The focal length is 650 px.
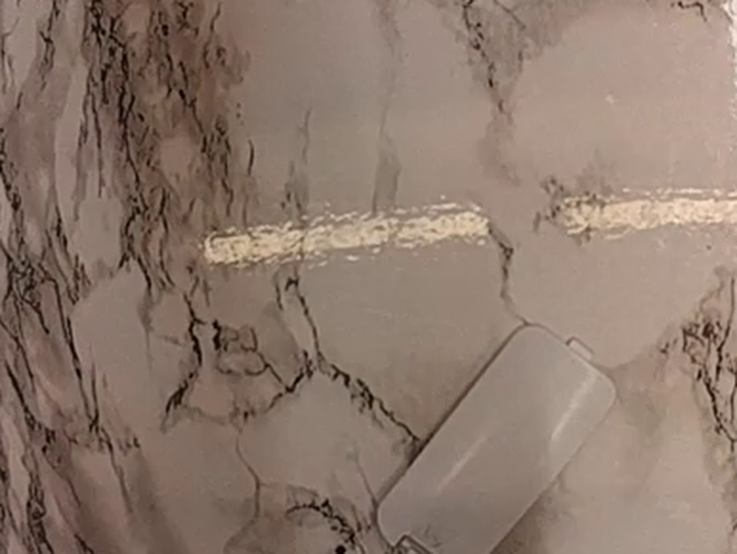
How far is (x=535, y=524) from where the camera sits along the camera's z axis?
141mm

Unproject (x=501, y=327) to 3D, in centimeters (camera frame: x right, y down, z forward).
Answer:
(2.9, 1.1, 14.0)

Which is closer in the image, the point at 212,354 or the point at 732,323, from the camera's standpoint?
the point at 732,323

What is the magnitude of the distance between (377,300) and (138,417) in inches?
2.92

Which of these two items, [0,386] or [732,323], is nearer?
[732,323]

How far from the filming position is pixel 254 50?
0.494 ft

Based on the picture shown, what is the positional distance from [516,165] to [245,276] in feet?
0.23

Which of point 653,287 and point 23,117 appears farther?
point 23,117

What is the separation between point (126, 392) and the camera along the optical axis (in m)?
0.17

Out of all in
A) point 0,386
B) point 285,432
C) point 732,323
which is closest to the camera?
point 732,323

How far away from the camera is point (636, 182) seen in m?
0.13

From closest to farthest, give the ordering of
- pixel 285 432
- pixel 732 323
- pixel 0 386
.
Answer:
pixel 732 323, pixel 285 432, pixel 0 386

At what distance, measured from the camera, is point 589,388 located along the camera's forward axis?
134mm

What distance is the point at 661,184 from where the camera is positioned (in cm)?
13.0

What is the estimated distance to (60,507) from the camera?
0.17m

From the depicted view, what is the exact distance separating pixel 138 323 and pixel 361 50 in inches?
3.50

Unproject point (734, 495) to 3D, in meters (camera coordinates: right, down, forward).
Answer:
(0.085, 0.052, 0.128)

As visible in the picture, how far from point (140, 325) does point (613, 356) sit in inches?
4.63

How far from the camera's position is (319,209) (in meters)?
0.15

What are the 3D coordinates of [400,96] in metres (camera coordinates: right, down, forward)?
(0.007, -0.041, 0.143)

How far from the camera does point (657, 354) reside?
0.432ft

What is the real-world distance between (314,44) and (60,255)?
0.296ft

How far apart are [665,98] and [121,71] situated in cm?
13.7
